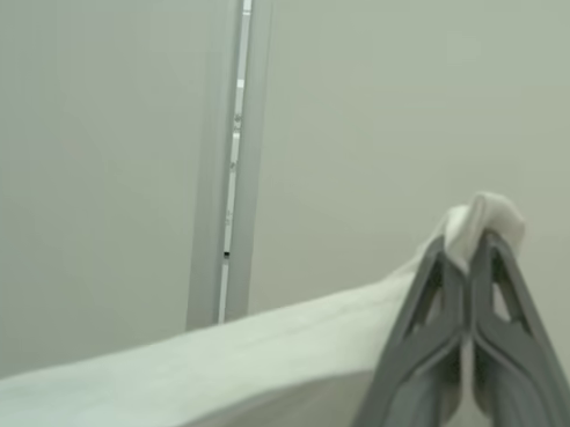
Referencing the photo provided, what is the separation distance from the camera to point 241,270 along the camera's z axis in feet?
2.622

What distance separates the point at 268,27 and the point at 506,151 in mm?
376

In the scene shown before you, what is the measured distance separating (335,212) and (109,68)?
0.382m

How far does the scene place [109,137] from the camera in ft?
2.868

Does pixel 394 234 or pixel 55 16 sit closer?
pixel 394 234

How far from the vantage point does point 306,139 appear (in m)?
0.797

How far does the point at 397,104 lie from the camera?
76.9 cm

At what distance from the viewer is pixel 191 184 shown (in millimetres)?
834

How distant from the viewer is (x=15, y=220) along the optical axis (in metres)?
0.892

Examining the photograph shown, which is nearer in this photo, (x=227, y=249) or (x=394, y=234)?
(x=394, y=234)

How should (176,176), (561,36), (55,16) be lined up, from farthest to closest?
(55,16), (176,176), (561,36)

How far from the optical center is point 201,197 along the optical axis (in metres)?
0.829

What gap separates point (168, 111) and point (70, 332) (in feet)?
1.047

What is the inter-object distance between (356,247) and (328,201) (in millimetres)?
72

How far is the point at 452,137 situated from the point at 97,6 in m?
0.542

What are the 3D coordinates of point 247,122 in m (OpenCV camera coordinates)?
(-0.048, -0.125, 0.823)

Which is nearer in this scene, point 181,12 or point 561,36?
point 561,36

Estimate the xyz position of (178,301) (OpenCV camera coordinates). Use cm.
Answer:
(-13.2, 11.5, 81.7)

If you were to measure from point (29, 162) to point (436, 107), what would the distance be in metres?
0.563

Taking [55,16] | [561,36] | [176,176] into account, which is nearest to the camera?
[561,36]

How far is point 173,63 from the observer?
86.5cm

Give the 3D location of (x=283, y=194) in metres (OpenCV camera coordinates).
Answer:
(0.000, -0.025, 0.796)

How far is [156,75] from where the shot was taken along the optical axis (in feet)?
2.850
